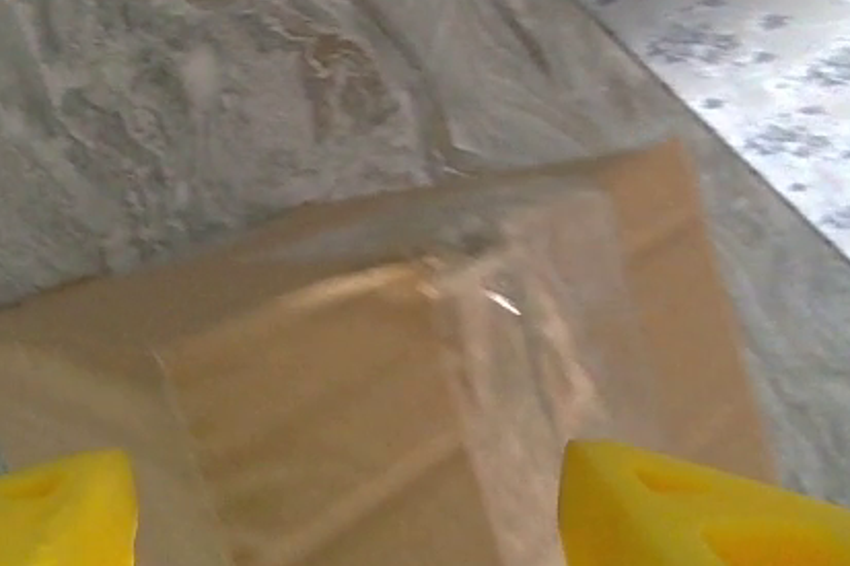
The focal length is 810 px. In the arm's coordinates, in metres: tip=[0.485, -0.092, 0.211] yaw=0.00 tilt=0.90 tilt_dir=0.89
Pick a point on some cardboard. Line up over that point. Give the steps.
Cardboard: at (346, 394)
Spot straight below the gripper: (223, 465)
Offset right in the image ≈ 0.020 m
Offset up in the image ≈ 0.009 m
Image right, in the arm's axes = (cos(yaw), sin(yaw)) = (cos(0.00), sin(0.00)) = (1.000, 0.000)
Image up, in the arm's axes = (-sin(yaw), cos(yaw)) = (0.000, 1.000)
Move = offset right × image right + offset up × image up = 0.020 × (1.000, 0.000) + 0.009 × (0.000, 1.000) = (0.020, 0.009) m
Goal = tip + move = (0.485, -0.092) + (0.020, 0.009) = (0.505, -0.083) m
Length of the move = √(0.020² + 0.009²) = 0.022 m
Lined up before the move (within 0.02 m)? 0.022 ≥ 0.02, so no
